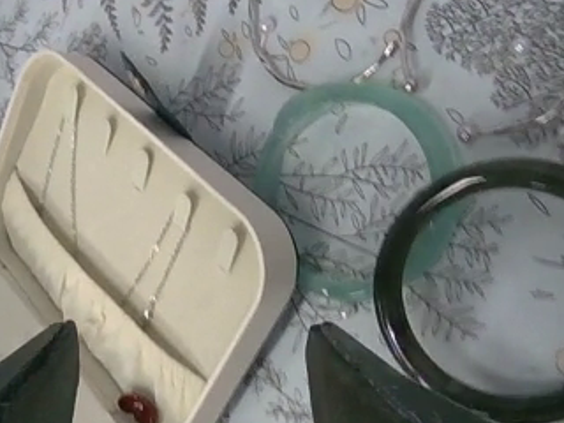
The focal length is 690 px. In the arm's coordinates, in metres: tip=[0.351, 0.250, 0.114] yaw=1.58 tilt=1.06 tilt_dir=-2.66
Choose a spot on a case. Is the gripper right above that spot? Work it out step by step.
Case: at (110, 178)
Going straight down, the gripper lands at: (369, 312)
Gap right in the picture ≈ -0.113 m
Gap up in the picture ≈ 0.050 m
Picture right, in the arm's axes = (cos(yaw), sin(yaw)) = (cos(1.58), sin(1.58)) = (-0.009, 1.000)
Picture up, in the arm's axes = (-sin(yaw), cos(yaw)) = (-1.000, -0.009)
Move = gap right · picture right + gap up · picture up = -0.113 · (-0.009, 1.000) + 0.050 · (-1.000, -0.009) = (-0.049, -0.113) m
New position = tip + move = (0.351, 0.250) + (-0.049, -0.113) = (0.302, 0.137) m
Length of the move = √((-0.049)² + (-0.113)²) = 0.123 m
Lined up (within 0.02 m)? 0.123 ≥ 0.02, so no
